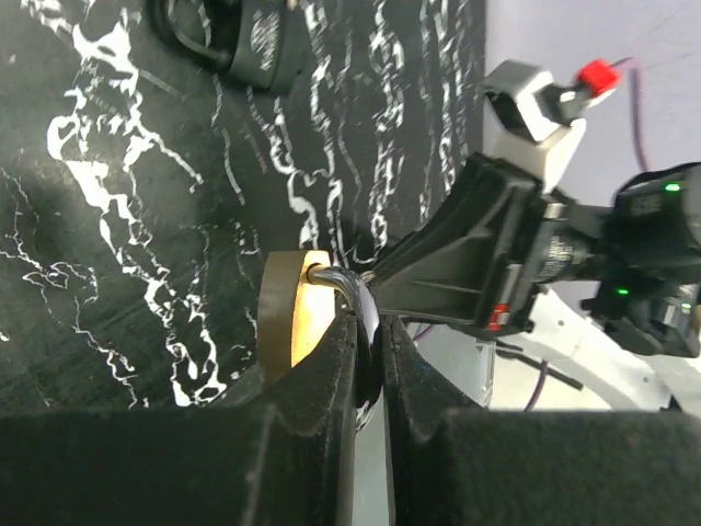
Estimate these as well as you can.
depth at point <221, 31> (mm) ... 282
distance point <221, 31> to point <371, 487> (mm) ... 496
point <371, 487>/point <699, 249> closer to camera ... point <699, 249>
point-to-point distance point <592, 80>–point <330, 332> (mm) ... 223
